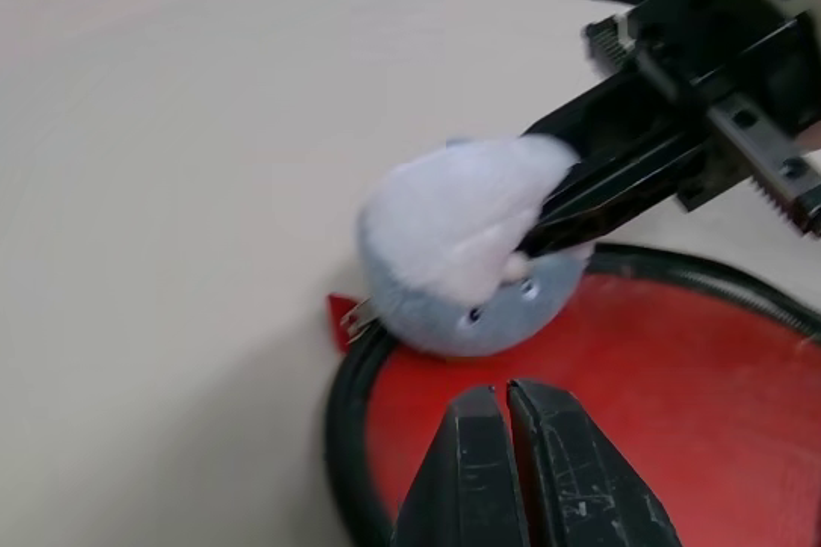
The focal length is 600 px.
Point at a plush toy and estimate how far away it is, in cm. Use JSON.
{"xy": [443, 222], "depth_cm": 17.2}
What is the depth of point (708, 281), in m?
0.234
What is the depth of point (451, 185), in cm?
17.3
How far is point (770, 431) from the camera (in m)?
0.186
